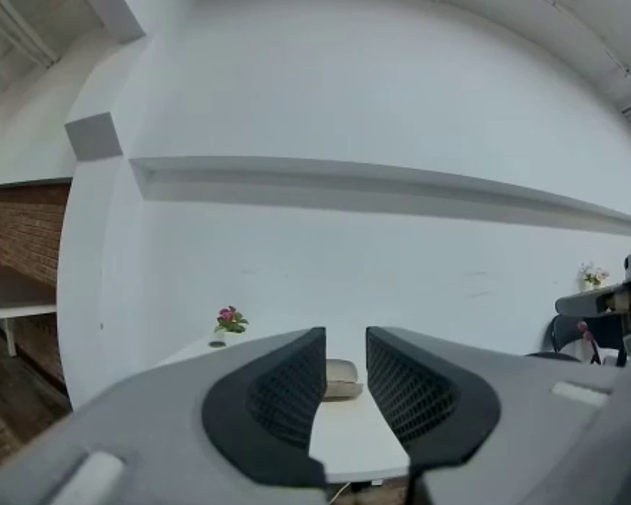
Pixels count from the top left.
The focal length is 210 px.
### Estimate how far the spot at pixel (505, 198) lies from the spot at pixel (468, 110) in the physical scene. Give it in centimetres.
The distance is about 54.3 cm.

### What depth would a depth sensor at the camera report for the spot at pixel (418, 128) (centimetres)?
About 77.2 cm.

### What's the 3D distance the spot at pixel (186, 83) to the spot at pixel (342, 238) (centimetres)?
Around 108.2 cm.

